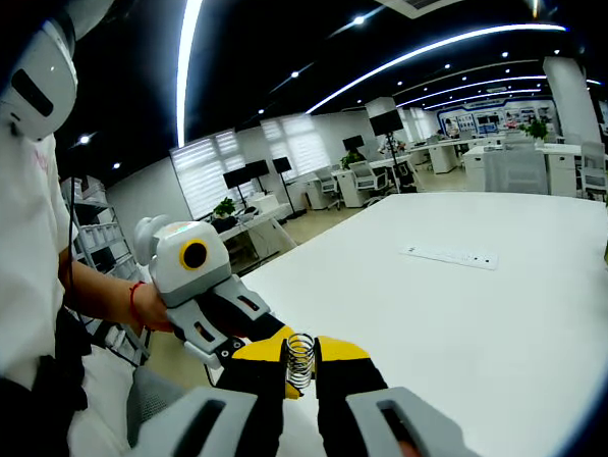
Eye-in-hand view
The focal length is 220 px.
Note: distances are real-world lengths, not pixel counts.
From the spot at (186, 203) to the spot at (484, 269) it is 4.80 meters.
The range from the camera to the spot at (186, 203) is 4.10 meters.
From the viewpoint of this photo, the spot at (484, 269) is 0.35 meters away.
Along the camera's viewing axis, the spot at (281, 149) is 5.07 meters out.
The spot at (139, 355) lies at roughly 1.33 meters from the camera.
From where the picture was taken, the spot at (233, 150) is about 4.54 meters away.
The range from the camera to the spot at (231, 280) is 0.19 meters.
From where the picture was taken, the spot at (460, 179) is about 3.55 meters away.
